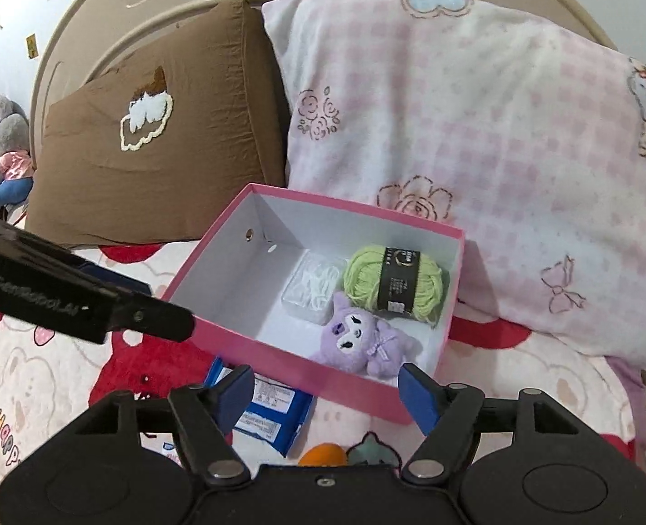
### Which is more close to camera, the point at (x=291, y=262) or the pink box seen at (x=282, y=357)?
the pink box seen at (x=282, y=357)

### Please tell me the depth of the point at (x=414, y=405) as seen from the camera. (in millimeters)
107mm

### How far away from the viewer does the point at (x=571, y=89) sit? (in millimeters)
251mm

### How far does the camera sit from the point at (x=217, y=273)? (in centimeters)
42.5cm

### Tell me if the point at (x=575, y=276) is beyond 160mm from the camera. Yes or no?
yes

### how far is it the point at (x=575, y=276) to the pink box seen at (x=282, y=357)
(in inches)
13.6in

